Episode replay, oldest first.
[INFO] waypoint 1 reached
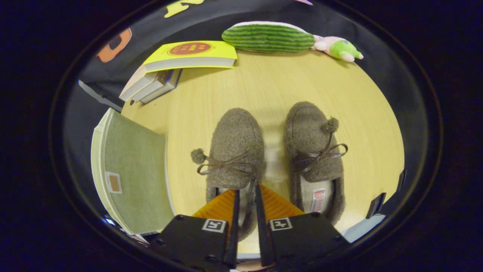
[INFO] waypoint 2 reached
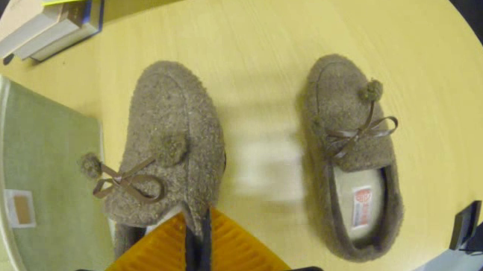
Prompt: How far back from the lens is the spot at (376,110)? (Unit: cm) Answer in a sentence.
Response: Seen from the camera, the spot at (376,110) lies at a depth of 20.2 cm.

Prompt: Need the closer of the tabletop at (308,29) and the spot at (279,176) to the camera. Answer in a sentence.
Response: Of the tabletop at (308,29) and the spot at (279,176), the camera is closer to the spot at (279,176).

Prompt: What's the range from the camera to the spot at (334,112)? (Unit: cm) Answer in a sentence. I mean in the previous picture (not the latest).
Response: The camera depth at the spot at (334,112) is 20.7 cm.

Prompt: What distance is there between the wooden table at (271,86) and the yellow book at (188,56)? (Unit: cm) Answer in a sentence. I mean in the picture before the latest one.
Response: The real-world distance between the wooden table at (271,86) and the yellow book at (188,56) is approximately 23.6 cm.

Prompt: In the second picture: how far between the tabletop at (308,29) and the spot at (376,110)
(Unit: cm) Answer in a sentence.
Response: The tabletop at (308,29) and the spot at (376,110) are 17.5 cm apart.

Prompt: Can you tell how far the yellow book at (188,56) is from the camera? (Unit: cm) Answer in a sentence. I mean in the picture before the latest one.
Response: In camera coordinates, the yellow book at (188,56) has a depth of 22.2 cm.

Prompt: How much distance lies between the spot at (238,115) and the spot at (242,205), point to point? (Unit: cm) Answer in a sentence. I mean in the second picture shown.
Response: The 3D distance between the spot at (238,115) and the spot at (242,205) comes to 11.7 cm.

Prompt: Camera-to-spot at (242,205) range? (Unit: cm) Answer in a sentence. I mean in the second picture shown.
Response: The distance from the camera to the spot at (242,205) is 25.3 cm.

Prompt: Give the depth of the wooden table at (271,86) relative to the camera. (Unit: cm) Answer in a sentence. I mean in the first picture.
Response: By my estimate, the wooden table at (271,86) is 25.6 cm from the camera.

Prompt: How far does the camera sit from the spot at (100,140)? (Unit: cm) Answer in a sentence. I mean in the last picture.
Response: The spot at (100,140) lies at roughly 28.4 cm from the camera.

